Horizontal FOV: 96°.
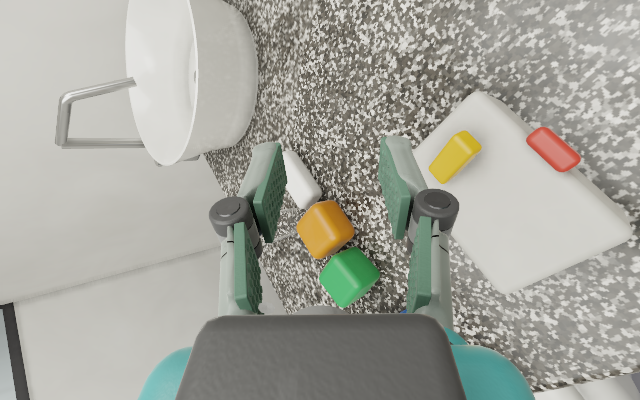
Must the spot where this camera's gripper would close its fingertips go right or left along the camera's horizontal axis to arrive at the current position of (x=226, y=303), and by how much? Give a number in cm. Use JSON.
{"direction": "left", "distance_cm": 3.2}

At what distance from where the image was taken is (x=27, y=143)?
31.11 inches

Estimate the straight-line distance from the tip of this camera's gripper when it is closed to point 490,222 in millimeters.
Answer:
175

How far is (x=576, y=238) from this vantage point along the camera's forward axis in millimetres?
204

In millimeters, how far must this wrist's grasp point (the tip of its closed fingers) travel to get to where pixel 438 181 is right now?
161

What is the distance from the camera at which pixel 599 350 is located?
10.29 inches

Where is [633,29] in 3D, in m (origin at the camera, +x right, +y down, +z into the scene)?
(0.241, -0.131, 0.221)

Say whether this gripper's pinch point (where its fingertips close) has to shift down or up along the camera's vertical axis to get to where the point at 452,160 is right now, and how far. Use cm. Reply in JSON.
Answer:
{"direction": "up", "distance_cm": 2.1}

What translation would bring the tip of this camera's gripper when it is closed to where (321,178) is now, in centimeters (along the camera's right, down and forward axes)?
(-0.3, -2.4, 33.2)

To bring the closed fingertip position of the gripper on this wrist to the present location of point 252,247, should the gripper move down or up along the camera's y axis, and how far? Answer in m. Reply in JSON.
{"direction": "down", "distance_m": 0.028}

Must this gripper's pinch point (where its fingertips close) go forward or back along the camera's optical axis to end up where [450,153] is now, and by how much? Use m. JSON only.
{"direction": "forward", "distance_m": 0.098}

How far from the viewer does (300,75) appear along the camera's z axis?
467 mm

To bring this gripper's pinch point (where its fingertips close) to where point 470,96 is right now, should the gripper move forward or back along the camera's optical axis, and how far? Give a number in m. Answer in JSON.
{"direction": "forward", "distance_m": 0.103}

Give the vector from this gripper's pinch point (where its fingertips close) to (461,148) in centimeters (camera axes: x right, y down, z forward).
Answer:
(10.4, -2.8, 8.6)

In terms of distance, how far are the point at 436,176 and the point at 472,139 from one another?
0.046 meters

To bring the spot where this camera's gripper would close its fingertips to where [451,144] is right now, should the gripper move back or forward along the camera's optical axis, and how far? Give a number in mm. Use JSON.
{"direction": "forward", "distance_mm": 93}

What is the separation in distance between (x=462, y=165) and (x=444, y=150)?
0.061 ft

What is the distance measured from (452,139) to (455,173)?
3.2 cm

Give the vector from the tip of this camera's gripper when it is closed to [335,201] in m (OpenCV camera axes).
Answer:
(0.019, 0.014, 0.318)

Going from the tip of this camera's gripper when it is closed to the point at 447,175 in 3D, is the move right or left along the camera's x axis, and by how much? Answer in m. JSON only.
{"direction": "right", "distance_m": 0.104}
